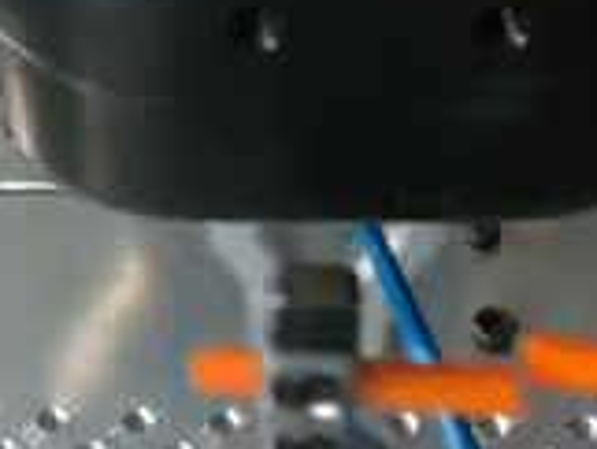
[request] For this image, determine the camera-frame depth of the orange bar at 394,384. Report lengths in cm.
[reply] ~7.0 centimeters
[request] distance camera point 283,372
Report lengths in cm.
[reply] ~6.7 centimeters
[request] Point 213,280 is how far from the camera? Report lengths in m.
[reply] ~0.278 meters
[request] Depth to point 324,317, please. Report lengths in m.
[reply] ~0.068 meters
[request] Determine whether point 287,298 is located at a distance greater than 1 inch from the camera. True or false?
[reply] true
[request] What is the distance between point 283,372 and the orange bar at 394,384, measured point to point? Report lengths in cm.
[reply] ~0.8 centimeters
